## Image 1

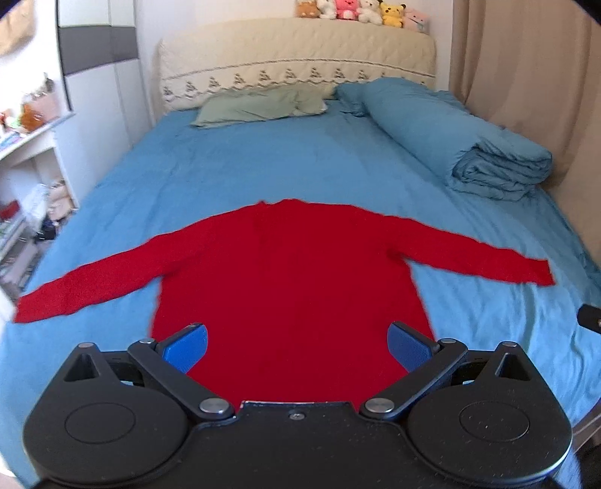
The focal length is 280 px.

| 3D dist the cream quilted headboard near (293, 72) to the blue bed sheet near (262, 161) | 0.99 m |
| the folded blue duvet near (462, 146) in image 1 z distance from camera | 0.61 m |
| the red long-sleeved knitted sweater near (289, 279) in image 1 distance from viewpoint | 0.47 m |
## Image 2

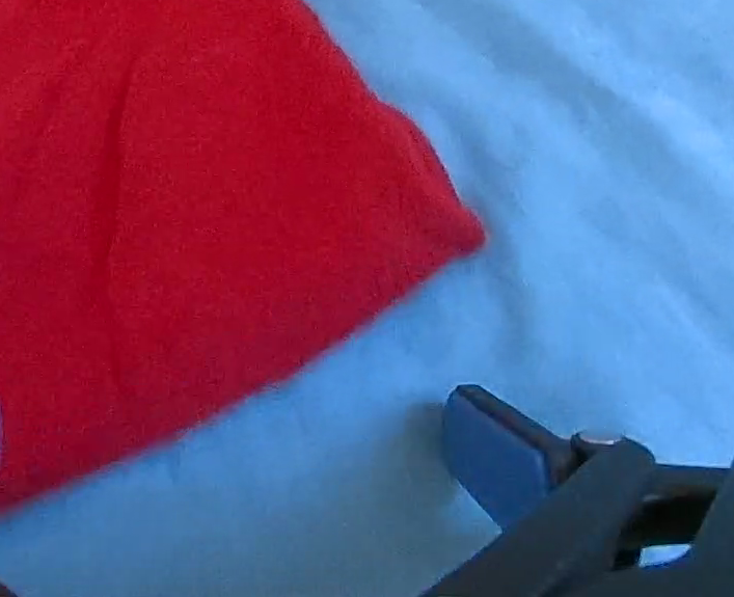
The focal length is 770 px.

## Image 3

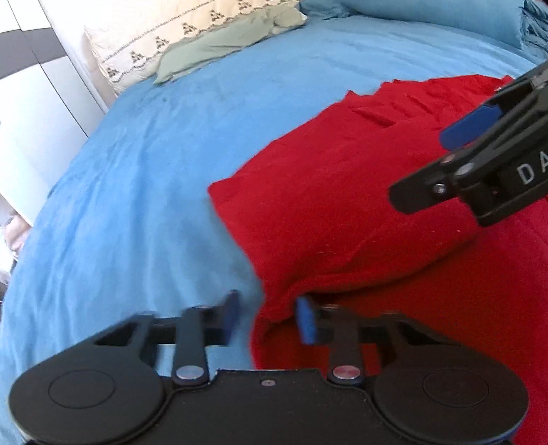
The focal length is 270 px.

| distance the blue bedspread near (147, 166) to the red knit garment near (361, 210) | 0.31 m |
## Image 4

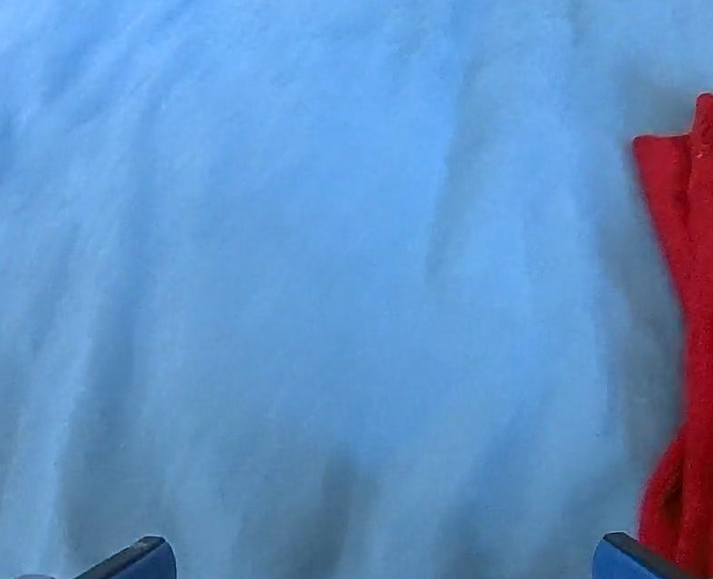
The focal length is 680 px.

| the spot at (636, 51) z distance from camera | 0.31 m |
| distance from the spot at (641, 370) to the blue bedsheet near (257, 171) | 0.15 m |
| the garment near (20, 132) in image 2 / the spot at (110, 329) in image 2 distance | 0.07 m |
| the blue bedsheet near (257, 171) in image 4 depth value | 0.25 m |
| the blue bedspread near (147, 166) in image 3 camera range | 0.34 m |
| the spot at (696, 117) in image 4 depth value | 0.26 m |
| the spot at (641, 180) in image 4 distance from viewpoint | 0.25 m |
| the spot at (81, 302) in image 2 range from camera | 0.18 m |
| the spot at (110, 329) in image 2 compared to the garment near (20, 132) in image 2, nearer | the spot at (110, 329) in image 2 |
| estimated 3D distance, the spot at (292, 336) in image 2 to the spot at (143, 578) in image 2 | 0.06 m |
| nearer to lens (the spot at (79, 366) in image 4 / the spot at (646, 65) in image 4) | the spot at (79, 366) in image 4 |
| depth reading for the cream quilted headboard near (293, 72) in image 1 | 1.38 m |
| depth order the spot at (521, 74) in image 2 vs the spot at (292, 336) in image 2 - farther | the spot at (521, 74) in image 2 |
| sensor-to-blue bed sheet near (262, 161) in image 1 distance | 0.83 m |
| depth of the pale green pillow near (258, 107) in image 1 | 1.18 m |
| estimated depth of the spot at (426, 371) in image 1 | 0.07 m |
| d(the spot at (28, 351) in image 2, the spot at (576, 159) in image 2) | 0.14 m |
